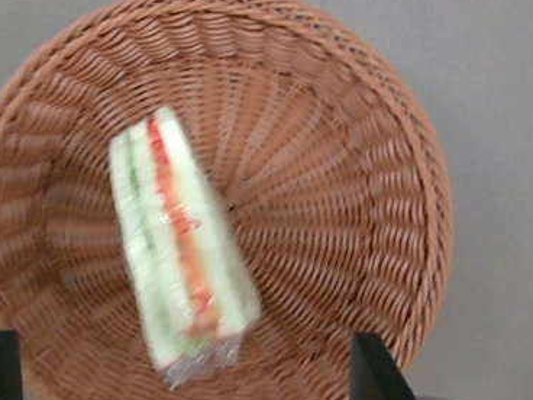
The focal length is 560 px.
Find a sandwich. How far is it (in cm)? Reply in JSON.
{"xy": [177, 244], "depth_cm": 28.9}
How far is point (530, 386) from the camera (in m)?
0.41
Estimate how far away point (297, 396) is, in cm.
36.5
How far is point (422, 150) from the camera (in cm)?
32.6
